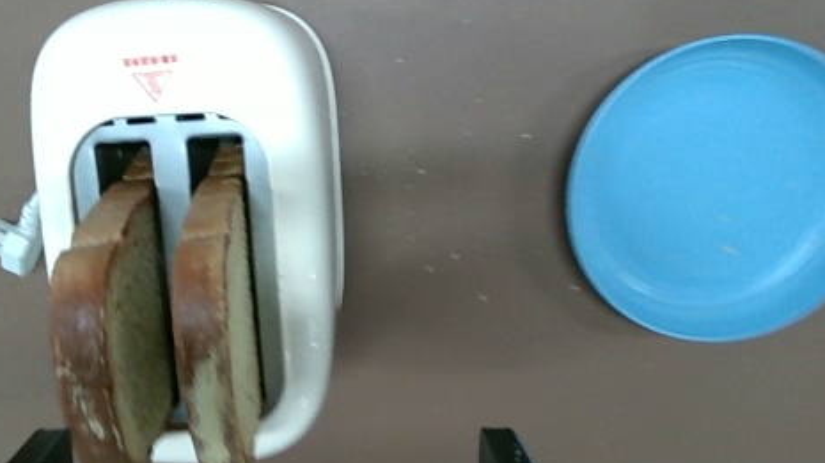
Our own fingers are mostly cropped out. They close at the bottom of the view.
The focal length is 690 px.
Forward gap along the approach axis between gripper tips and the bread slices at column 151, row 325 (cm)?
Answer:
The bread slices at column 151, row 325: 13.5 cm.
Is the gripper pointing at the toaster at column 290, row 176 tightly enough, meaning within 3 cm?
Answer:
No.
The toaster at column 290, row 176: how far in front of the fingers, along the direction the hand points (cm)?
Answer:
Something like 14.5 cm.
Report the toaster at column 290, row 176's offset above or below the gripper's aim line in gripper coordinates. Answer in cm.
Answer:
Shift 5.3 cm up.
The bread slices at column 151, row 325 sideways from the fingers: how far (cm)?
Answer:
Maybe 6.4 cm left.
